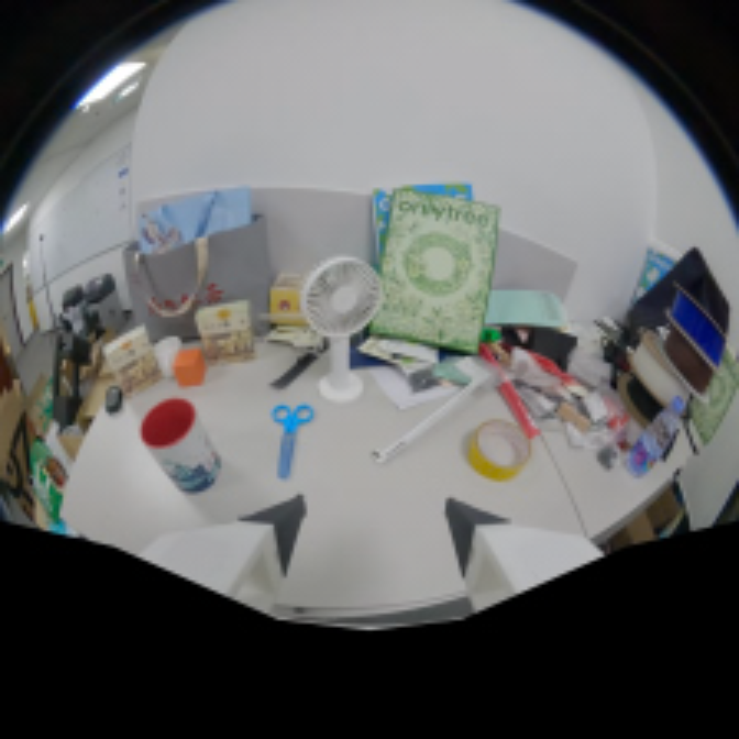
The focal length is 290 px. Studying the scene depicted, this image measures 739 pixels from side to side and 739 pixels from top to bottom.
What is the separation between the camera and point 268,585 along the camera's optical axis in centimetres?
7.9

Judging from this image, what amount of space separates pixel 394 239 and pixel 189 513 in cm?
54.2

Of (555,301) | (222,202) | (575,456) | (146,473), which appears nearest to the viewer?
(146,473)

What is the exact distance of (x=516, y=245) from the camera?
58.5cm

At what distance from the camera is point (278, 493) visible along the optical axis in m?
0.308

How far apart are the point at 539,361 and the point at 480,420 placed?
15.5 cm

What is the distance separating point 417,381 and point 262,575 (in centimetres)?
41.0

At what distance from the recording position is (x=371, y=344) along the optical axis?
52.2 cm

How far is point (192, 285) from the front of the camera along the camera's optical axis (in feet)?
1.423

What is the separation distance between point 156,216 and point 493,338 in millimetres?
747

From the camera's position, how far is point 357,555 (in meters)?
0.254

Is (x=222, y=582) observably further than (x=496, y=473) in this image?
No

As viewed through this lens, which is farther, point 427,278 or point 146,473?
point 427,278

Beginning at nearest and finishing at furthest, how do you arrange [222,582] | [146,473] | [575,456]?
[222,582] → [146,473] → [575,456]

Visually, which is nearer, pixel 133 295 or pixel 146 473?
pixel 146 473

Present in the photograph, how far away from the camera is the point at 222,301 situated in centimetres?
48.3

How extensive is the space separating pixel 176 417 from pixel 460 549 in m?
0.348

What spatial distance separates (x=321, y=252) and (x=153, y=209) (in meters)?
0.451

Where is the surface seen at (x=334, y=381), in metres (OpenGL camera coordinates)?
(-0.053, -0.015, -0.436)

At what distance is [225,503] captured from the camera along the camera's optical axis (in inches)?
11.29

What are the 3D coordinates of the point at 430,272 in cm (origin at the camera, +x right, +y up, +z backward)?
(10.9, 17.9, -49.1)

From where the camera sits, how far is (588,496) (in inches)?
11.40

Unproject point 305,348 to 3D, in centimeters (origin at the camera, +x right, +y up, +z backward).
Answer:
(-12.3, 4.5, -54.1)
